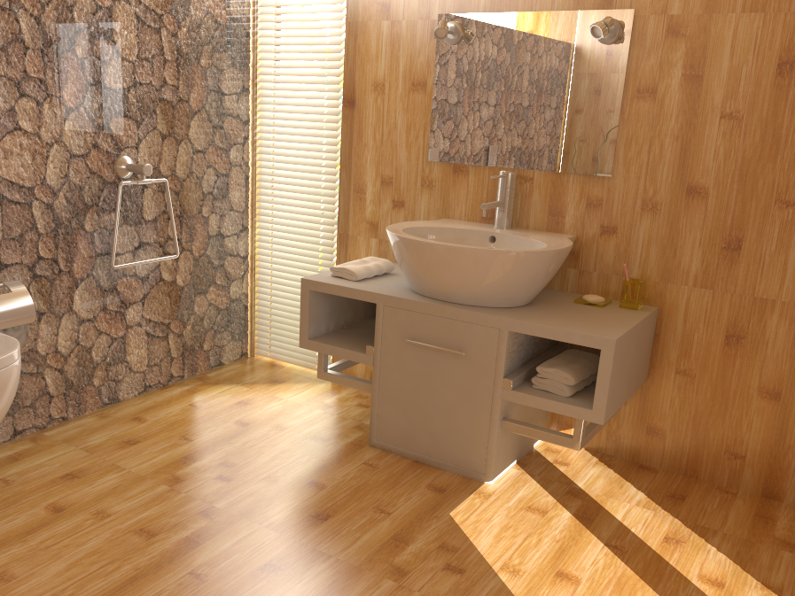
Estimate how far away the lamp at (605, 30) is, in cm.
249.3
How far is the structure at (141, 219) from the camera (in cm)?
290.3
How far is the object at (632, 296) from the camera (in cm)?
261.9
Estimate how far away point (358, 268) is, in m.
2.921
